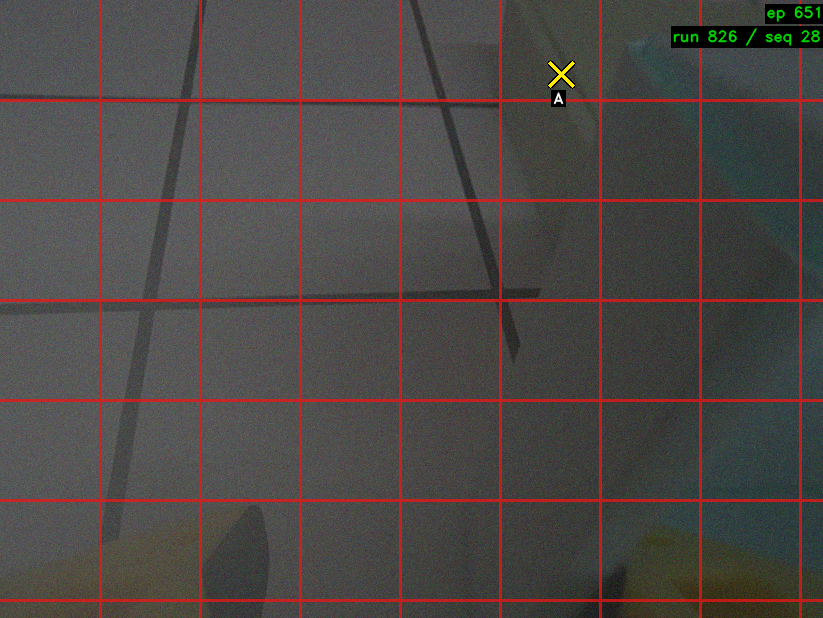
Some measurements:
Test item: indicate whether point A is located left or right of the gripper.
Right.
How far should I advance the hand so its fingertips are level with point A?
133 mm.
